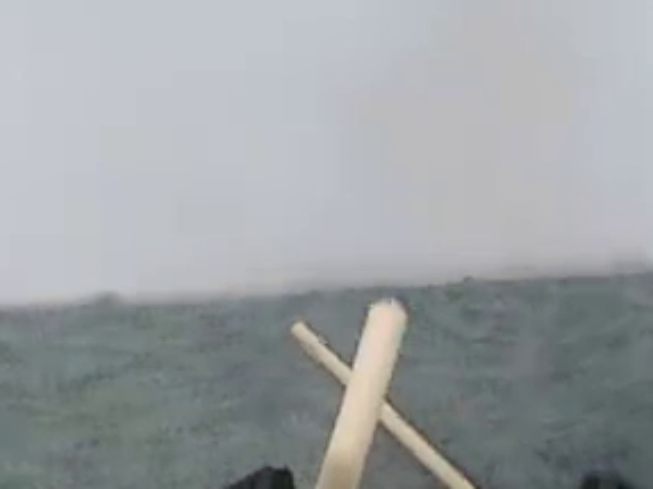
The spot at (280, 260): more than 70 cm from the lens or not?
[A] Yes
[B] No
B
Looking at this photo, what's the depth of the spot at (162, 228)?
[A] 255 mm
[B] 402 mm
B
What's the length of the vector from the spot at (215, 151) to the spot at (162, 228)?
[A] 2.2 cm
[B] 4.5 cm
B
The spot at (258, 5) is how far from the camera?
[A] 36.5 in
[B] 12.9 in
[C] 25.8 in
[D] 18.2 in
B
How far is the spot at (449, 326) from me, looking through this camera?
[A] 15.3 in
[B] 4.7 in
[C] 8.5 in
A
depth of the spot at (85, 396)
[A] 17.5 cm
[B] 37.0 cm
B
